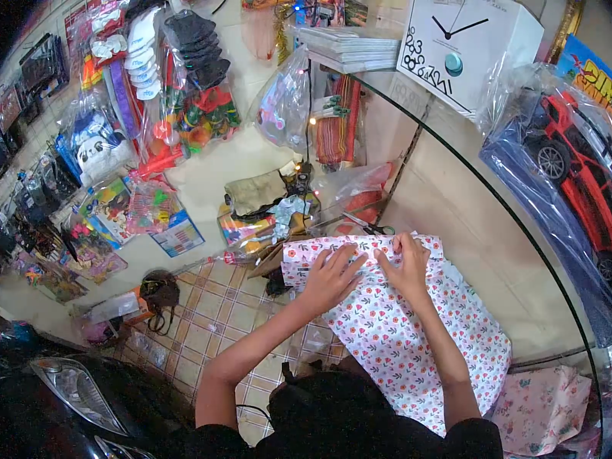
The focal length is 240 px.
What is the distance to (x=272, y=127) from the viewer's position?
26.96 inches

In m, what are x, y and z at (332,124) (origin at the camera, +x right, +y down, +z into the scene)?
(0.065, -0.273, 0.566)

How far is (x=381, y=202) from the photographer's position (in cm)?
70.7

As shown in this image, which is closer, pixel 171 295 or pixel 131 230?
pixel 131 230

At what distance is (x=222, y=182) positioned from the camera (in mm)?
2218

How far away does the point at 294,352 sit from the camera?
128.5cm

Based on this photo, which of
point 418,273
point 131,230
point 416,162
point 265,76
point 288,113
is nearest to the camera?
point 418,273

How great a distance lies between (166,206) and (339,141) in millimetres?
811

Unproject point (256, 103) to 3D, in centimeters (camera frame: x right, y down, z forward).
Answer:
(-17.1, -41.7, 69.3)

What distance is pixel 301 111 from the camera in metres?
0.602

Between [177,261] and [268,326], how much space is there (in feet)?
4.179

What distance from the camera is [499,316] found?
40.6 cm

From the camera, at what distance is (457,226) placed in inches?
18.70

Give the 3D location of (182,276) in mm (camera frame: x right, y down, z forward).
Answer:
(-864, 328, 1452)

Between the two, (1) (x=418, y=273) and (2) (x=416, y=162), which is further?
(2) (x=416, y=162)

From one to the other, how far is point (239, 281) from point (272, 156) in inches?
32.82

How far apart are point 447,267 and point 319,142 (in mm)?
491

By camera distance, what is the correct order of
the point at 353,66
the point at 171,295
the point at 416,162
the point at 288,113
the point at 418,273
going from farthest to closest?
the point at 171,295 > the point at 288,113 > the point at 416,162 > the point at 418,273 > the point at 353,66

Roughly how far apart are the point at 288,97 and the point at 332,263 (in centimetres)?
48.1

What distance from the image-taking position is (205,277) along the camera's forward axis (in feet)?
5.090

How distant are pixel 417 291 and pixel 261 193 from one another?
909 mm

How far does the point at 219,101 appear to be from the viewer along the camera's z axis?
62.0cm

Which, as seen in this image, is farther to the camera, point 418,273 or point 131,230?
point 131,230
